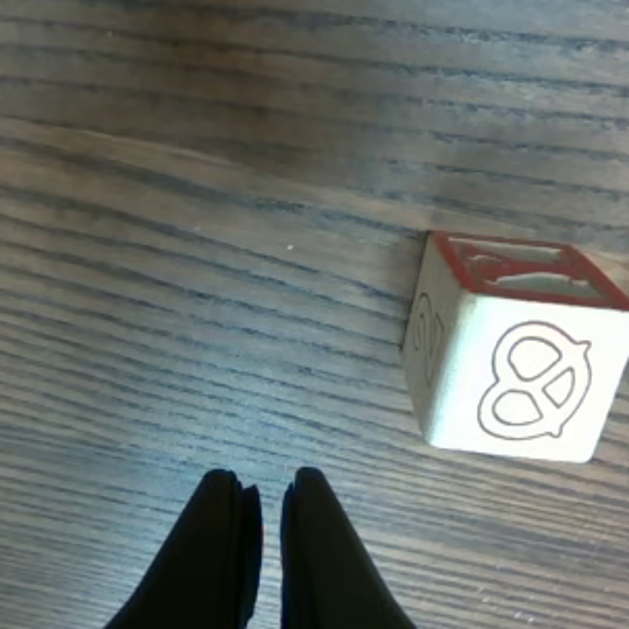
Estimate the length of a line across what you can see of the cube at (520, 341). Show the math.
Real size ~ 4.2 cm
Edges: (506, 455), (533, 241)
Size in pixels = sqrt((533 - 506)**2 + (455 - 241)**2) = 216 px
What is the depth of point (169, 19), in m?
0.122
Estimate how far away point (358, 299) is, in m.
0.142
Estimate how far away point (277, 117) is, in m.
0.128
